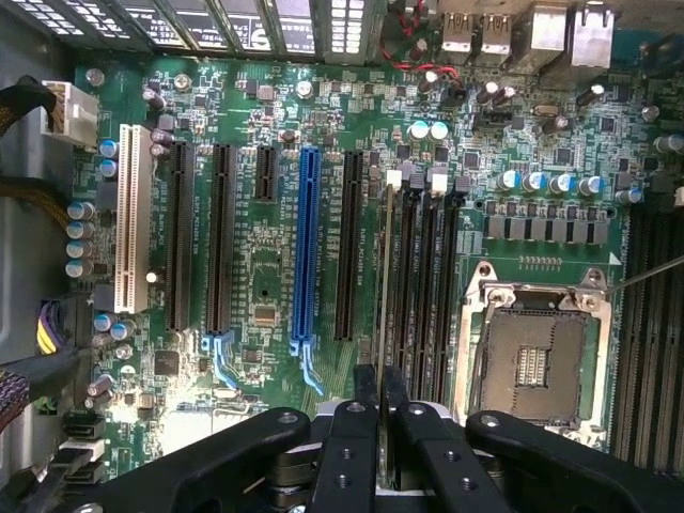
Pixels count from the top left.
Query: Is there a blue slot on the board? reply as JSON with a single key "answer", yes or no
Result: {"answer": "yes"}
Query: Range to point <77, 299> in millimeters?
Result: 191 mm from the camera.
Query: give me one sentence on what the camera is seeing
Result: A black gripper is reaching over a green computer motherboard in a case, with expansion slots, memory slots and a processor socket in view.
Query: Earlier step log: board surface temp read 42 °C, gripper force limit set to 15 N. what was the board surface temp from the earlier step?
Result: 42 °C
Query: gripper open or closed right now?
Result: Closed, or very nearly so
